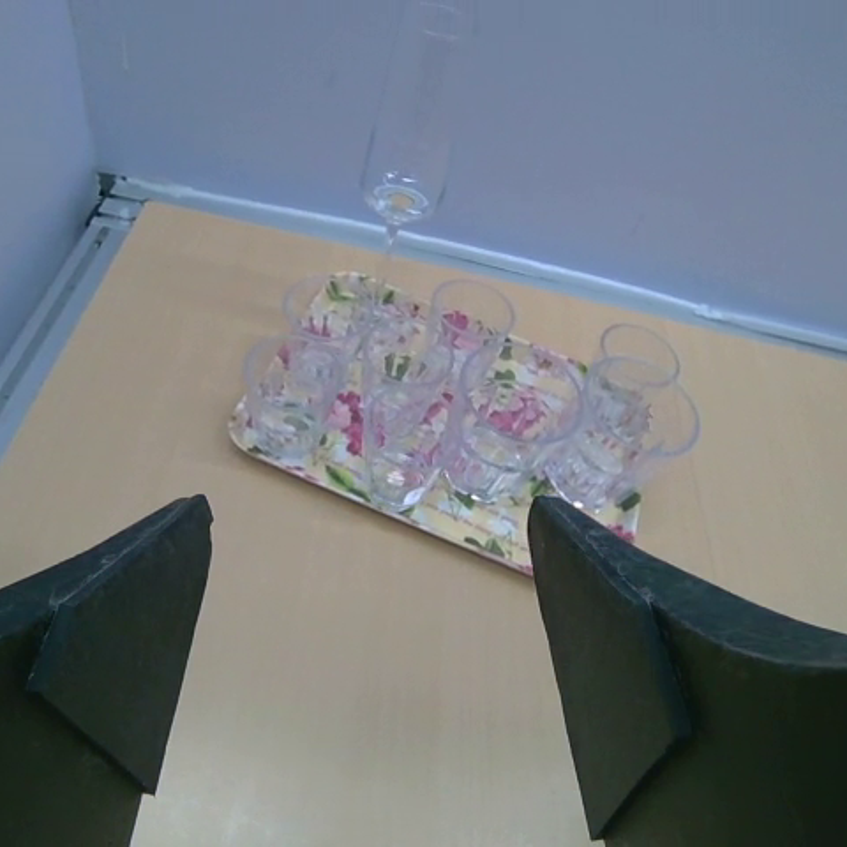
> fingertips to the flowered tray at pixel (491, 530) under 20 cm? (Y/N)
N
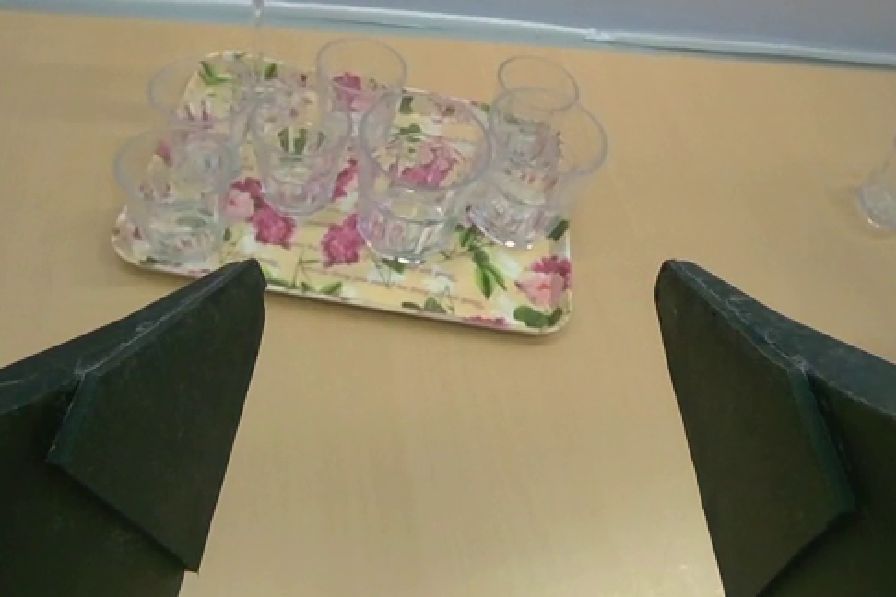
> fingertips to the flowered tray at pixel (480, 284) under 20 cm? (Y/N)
N
